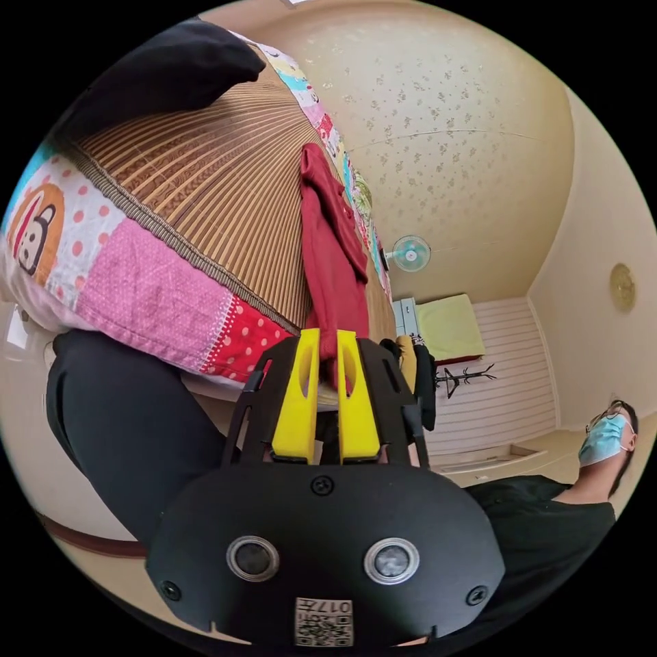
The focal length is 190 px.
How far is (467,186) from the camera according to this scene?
131.7cm

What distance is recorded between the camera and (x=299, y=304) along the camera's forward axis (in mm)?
313

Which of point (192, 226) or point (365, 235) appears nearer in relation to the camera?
point (192, 226)

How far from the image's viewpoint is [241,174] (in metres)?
0.21

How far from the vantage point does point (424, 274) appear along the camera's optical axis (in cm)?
255.9

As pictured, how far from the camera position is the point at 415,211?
5.641 feet

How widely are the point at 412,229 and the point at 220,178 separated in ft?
7.55

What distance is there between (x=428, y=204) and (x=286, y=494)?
93.36 inches

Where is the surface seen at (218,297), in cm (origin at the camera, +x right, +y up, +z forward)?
(-11.4, 3.8, 17.6)

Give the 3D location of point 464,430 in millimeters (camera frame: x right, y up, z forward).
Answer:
(2124, -1522, 2427)

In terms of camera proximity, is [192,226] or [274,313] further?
[274,313]

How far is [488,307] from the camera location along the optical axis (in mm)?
2845

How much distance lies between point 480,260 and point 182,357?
3211mm

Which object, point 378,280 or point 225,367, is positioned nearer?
point 225,367

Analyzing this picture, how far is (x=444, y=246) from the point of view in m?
2.07

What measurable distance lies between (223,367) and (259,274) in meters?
0.12

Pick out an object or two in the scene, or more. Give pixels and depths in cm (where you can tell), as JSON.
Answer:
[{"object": "fan", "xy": [410, 253], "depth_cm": 188.8}, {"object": "red long sleeve shirt", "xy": [332, 260]}, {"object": "woven mat", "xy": [205, 178]}, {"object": "black pillow", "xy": [171, 75]}]

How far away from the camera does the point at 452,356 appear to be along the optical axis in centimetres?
262.4
